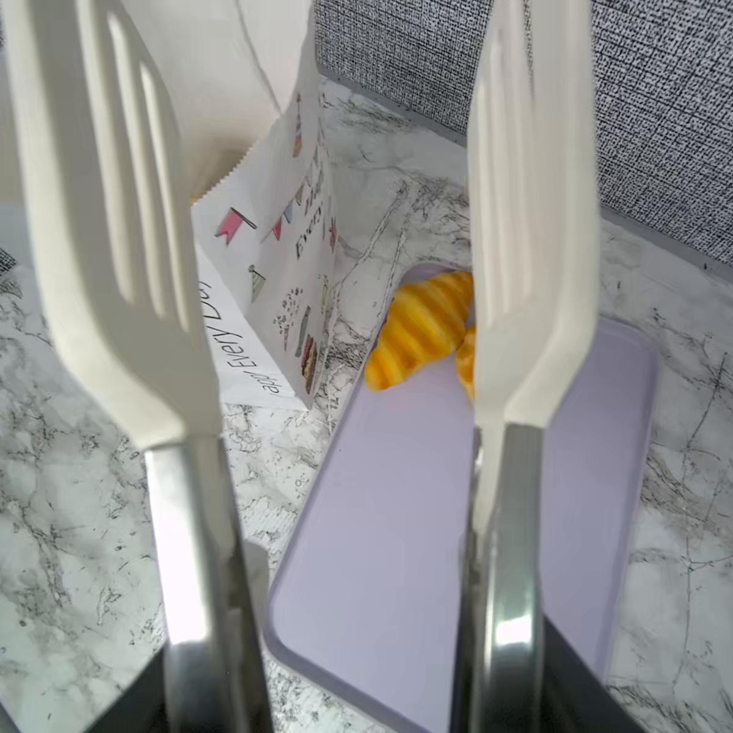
Horizontally speaking, is the striped croissant located at (x=422, y=327) right of the tool tip?
Answer:
yes
I need the approach-axis distance from the fingertips to the striped croissant located at (x=422, y=327). Answer in cm. Roughly is fine. Say it as you would aloud.
Answer:
twenty-nine centimetres
